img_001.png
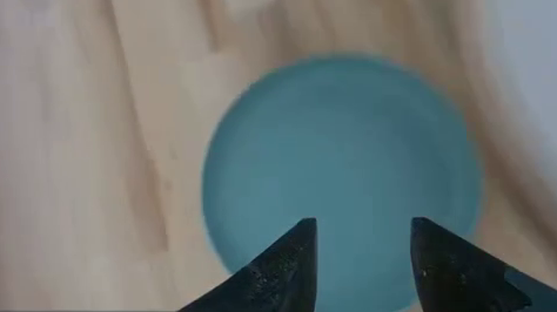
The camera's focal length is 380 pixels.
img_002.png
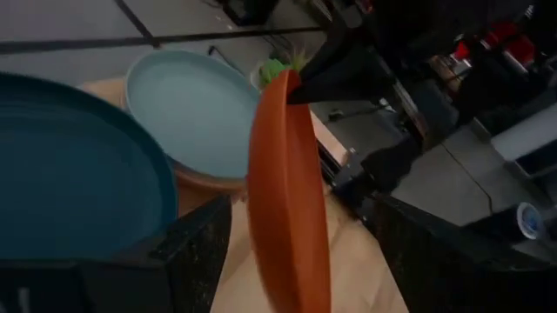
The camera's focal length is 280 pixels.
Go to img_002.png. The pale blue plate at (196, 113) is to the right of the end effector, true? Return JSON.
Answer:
{"answer": false}
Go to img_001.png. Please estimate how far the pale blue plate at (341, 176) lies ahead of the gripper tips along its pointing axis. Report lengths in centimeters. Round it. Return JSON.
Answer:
{"answer_cm": 16}
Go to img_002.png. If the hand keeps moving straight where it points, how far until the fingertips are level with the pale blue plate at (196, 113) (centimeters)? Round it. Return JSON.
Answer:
{"answer_cm": 22}
